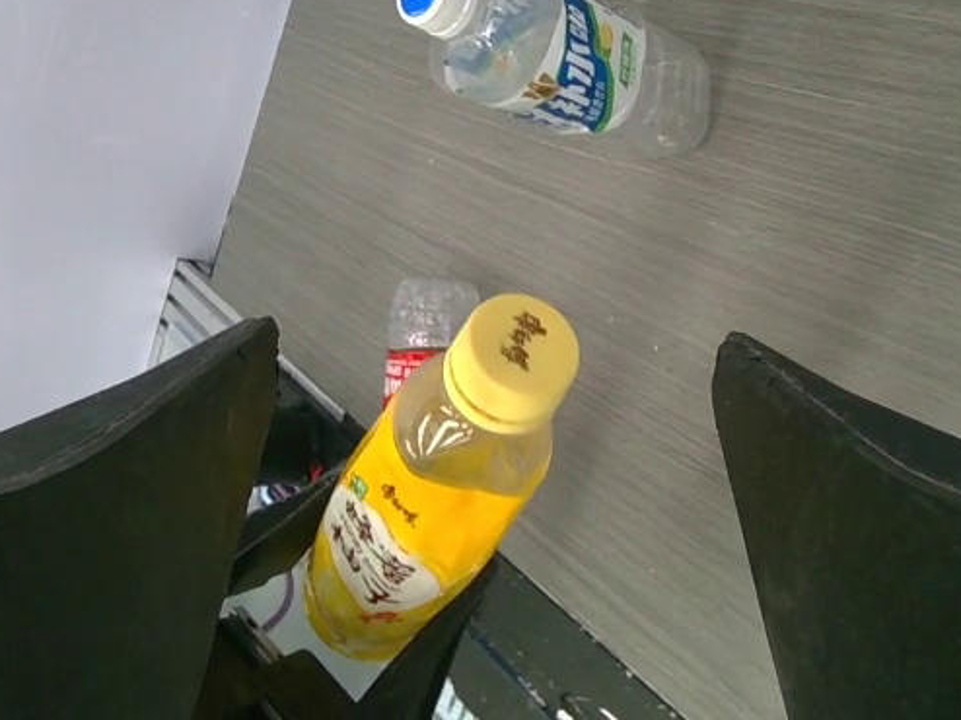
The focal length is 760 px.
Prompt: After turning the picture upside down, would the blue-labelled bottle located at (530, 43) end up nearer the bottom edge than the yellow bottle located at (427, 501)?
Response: yes

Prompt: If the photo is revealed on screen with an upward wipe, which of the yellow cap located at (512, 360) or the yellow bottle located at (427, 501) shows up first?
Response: the yellow bottle

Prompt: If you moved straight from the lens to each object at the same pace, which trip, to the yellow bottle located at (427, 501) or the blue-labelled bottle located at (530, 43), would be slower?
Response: the blue-labelled bottle

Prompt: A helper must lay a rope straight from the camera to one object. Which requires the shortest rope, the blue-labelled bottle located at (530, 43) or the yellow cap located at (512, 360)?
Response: the yellow cap

